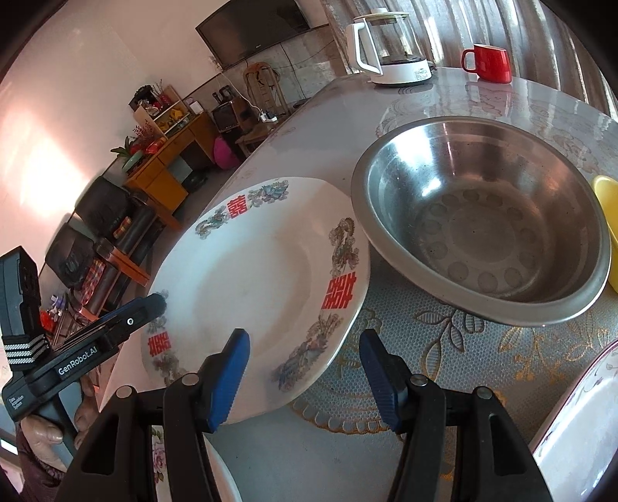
From this vantage point, how far off is the surface at [209, 227], in cm?
around 21.9 centimetres

Compare the depth of the patterned mat at [444, 347] and the steel bowl at [486, 228]; which is closer to the camera?
the patterned mat

Seen from the camera, which is farther off, the surface at [173, 129] or the surface at [303, 421]?
the surface at [173, 129]

Check: the surface at [501, 344] nearer than 20 centimetres to camera?
yes

From the camera, how far is the surface at [193, 259], in cm?
around 21.1 centimetres

Distance from the steel bowl at [486, 228] to the patterned mat at [444, 347], in cm?
around 9.3 centimetres

